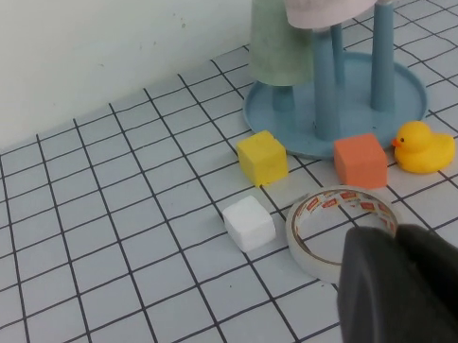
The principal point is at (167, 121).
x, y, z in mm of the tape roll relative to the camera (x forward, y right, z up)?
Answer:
(501, 142, -66)
